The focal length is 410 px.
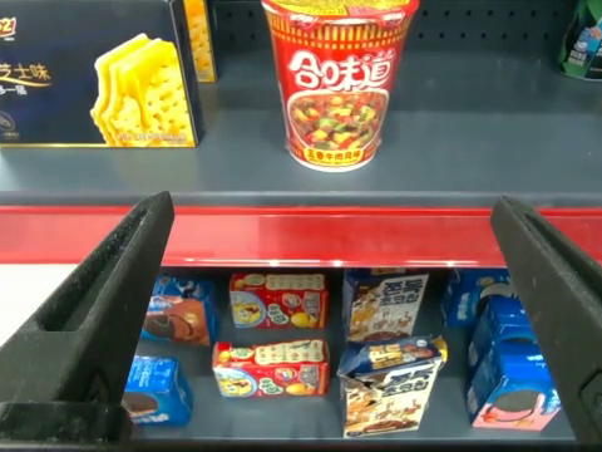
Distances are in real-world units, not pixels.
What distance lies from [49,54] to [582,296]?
315mm

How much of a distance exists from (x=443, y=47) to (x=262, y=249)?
0.351 metres

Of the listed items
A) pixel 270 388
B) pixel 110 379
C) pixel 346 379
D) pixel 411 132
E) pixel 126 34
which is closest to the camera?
pixel 110 379

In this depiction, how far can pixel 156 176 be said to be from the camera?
0.932 ft

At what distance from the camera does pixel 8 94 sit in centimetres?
28.4

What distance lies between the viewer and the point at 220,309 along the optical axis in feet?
2.205

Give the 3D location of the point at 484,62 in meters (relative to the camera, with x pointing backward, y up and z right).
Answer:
(-0.448, 0.179, 0.201)

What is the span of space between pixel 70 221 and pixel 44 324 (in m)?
0.214

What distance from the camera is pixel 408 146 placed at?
318 mm

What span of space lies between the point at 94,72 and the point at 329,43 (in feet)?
0.530

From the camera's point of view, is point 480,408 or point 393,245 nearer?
point 393,245

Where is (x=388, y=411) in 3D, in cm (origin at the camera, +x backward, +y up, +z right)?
(-50.3, -22.9, 10.8)

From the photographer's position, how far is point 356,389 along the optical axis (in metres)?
0.463

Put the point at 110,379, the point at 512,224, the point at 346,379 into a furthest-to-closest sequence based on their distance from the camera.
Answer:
the point at 346,379 → the point at 512,224 → the point at 110,379

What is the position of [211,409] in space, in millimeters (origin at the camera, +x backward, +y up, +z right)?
(-567, -257, -125)

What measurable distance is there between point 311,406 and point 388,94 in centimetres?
45.8

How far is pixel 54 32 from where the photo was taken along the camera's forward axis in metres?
0.258

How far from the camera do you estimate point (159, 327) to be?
2.064 feet

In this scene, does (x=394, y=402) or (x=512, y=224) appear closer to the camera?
(x=512, y=224)

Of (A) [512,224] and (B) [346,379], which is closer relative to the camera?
(A) [512,224]

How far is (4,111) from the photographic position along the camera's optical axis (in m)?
0.292

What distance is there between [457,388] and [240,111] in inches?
19.73

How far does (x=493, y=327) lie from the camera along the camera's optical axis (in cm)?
54.7
